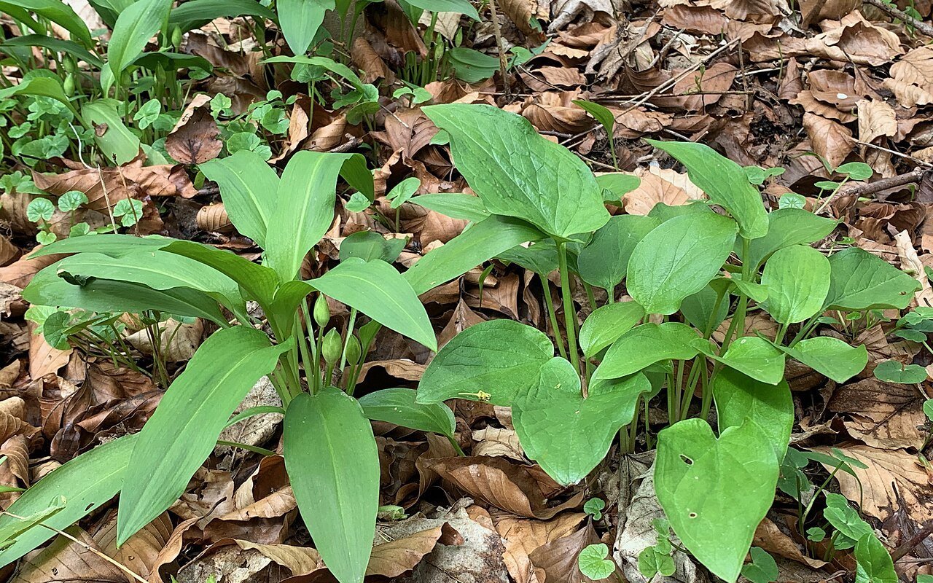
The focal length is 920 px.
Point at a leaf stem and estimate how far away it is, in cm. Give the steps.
Position in the image: (568, 306)
Edge pixels: (560, 242), (576, 373)
Span in pixels = √((576 - 560)² + (373 - 242)²) = 132 px
Actual span ≈ 8.1 cm
Distance from the camera = focal length × actual span / span in pixels = 920 × 8.1 / 132 = 56.5 cm
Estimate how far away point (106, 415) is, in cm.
64.9
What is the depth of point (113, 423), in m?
0.651
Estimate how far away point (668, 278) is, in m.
0.517
